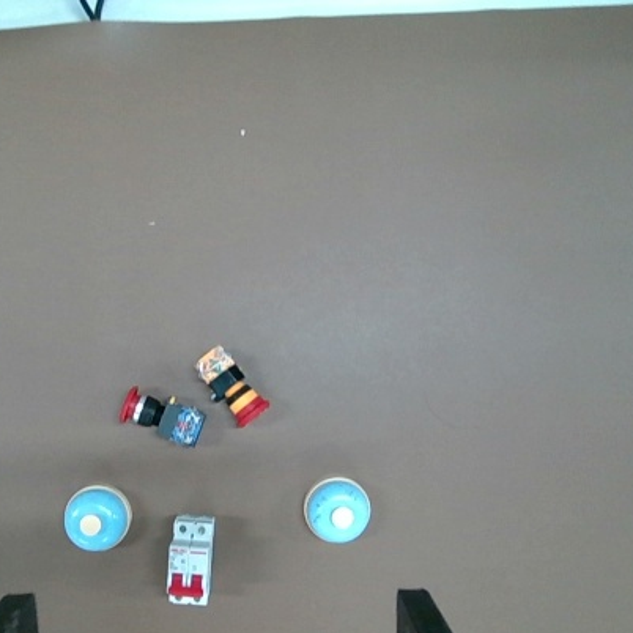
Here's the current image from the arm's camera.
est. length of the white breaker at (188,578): 8 centimeters.
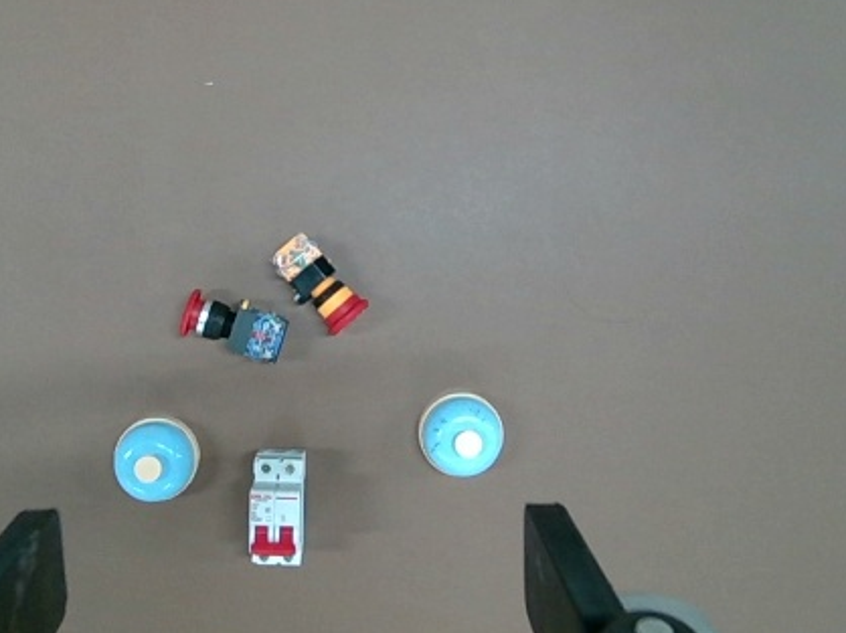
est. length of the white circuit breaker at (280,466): 8 centimeters.
